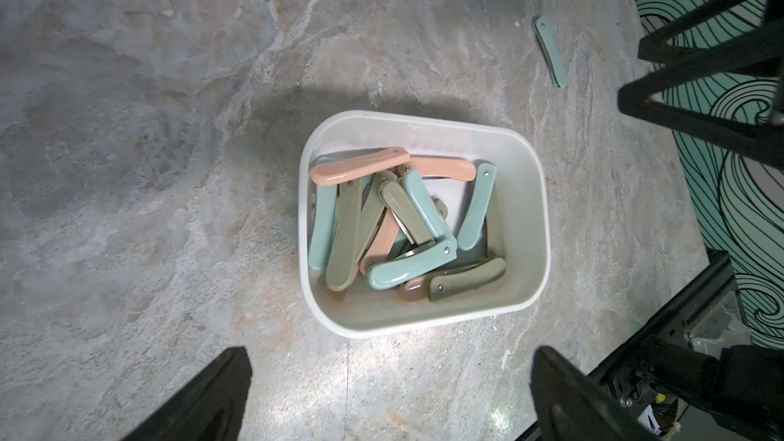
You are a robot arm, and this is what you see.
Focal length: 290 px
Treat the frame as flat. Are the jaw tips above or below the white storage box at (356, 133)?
below
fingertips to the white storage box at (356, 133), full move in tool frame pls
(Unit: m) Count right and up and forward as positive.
[-0.027, 0.019, 0.191]
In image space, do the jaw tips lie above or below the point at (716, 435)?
above
